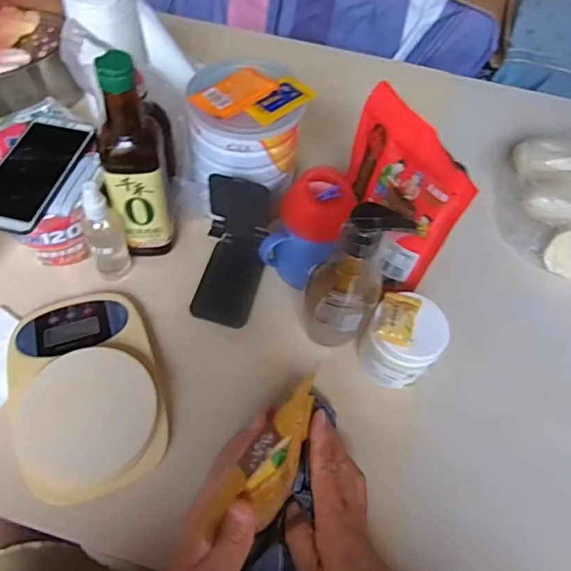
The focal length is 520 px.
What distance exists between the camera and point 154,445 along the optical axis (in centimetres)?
49.0

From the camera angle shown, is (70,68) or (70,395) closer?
(70,395)

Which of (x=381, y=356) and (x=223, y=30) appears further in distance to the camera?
(x=223, y=30)

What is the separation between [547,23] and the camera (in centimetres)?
116.9

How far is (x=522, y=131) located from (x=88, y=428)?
2.501 feet

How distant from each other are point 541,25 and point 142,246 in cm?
110.0

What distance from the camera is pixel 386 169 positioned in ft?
1.664

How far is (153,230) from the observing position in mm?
571

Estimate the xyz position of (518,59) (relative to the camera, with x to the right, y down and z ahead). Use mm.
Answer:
(556, -541, 1245)

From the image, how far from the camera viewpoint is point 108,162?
0.491 meters

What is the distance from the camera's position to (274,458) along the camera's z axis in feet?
1.221

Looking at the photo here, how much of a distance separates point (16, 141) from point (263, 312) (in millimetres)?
334

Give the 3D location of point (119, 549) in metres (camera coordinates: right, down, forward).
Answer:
(-0.186, 0.293, 0.583)

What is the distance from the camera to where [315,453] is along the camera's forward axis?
43.5cm

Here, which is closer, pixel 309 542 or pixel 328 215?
pixel 309 542

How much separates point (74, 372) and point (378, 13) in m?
1.105

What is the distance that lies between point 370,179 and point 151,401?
1.006ft

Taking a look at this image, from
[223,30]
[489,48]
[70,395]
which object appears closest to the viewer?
[70,395]

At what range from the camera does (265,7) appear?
4.092 ft

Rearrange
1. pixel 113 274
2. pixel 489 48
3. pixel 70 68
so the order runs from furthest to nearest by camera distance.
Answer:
pixel 489 48, pixel 113 274, pixel 70 68

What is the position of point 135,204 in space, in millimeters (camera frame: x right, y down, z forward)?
(-157, -86, 532)

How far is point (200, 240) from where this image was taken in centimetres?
62.9

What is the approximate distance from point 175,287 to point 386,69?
544 millimetres
